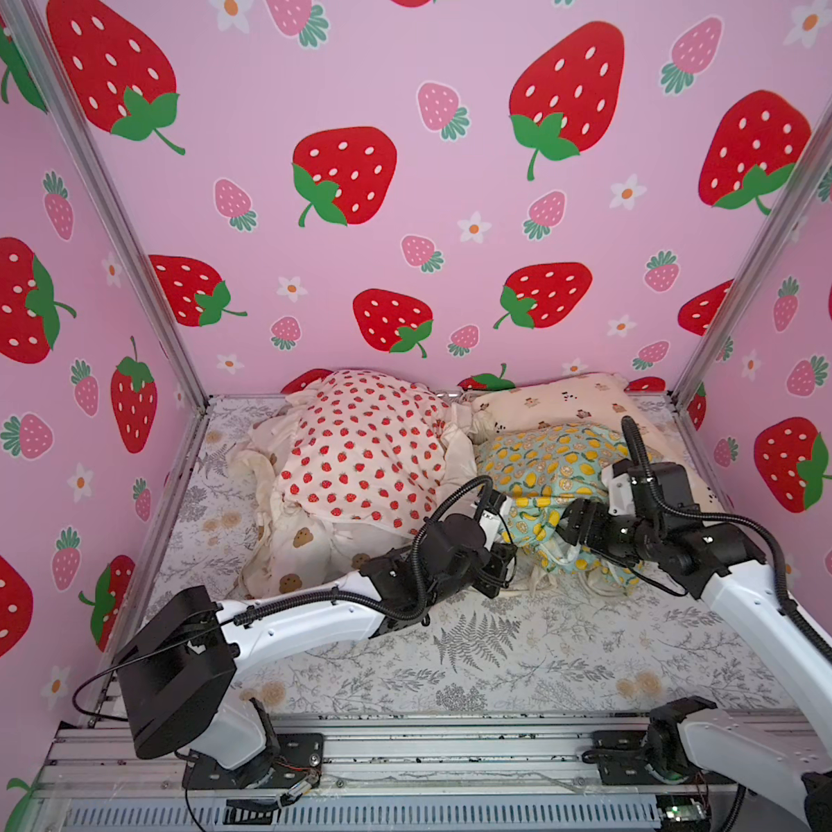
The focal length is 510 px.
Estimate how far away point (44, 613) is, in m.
0.729
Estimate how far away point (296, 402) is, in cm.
111.5
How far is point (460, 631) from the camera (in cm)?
88.1
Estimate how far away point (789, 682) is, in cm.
46.4
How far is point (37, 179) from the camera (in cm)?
75.8
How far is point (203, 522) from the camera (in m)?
1.026
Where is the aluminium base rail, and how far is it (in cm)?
(380, 774), 75.0 cm
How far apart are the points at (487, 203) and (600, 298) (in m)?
0.333
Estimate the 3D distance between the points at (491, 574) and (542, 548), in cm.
12.9
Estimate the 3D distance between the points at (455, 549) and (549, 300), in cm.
69.7
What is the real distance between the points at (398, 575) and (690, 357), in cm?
95.7
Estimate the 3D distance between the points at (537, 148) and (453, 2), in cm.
24.1
